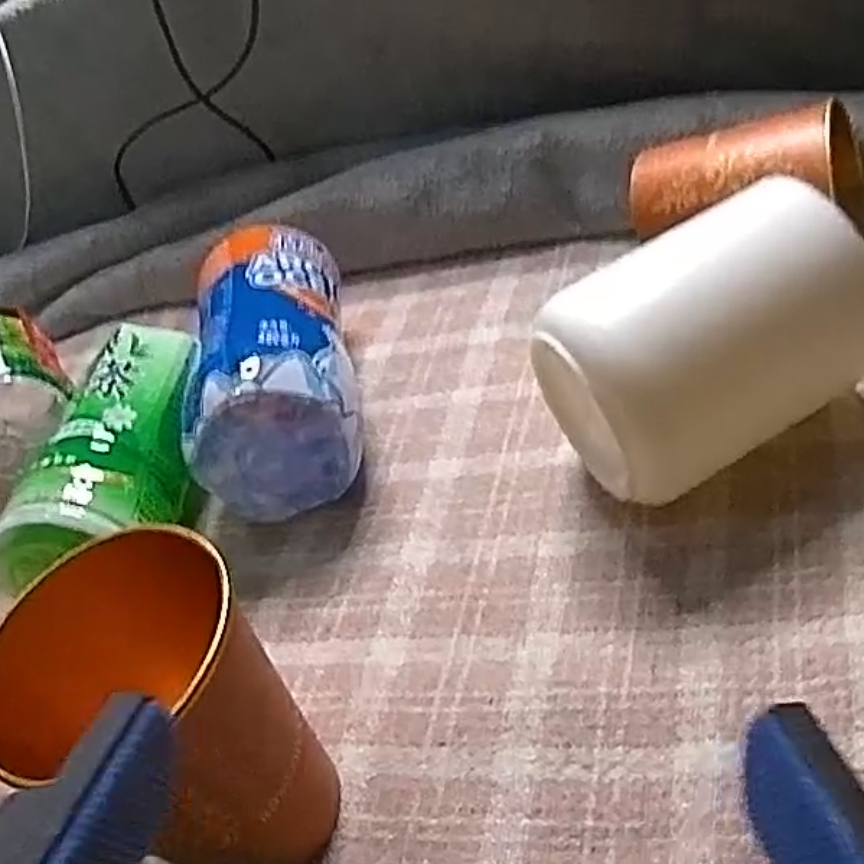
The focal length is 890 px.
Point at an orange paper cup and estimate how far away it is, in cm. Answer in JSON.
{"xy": [690, 173], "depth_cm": 30.8}
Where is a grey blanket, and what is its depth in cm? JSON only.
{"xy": [537, 179], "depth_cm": 38.1}
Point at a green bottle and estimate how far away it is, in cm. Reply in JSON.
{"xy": [113, 466], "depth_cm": 29.0}
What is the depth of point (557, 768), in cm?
21.9
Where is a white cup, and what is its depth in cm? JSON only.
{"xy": [746, 316], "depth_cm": 23.1}
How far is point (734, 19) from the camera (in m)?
0.342
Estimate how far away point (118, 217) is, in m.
0.499
